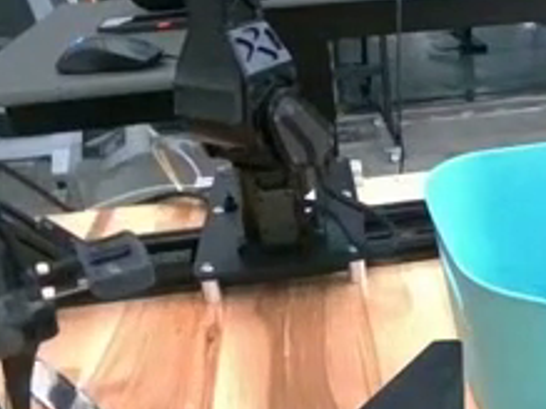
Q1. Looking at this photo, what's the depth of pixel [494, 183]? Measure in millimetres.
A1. 479 millimetres

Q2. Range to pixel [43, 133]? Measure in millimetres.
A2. 1029 millimetres

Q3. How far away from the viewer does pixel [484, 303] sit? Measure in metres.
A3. 0.346 metres

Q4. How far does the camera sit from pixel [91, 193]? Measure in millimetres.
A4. 2298 millimetres

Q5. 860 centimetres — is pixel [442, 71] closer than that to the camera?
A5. yes

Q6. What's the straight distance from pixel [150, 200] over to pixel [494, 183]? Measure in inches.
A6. 16.0 inches

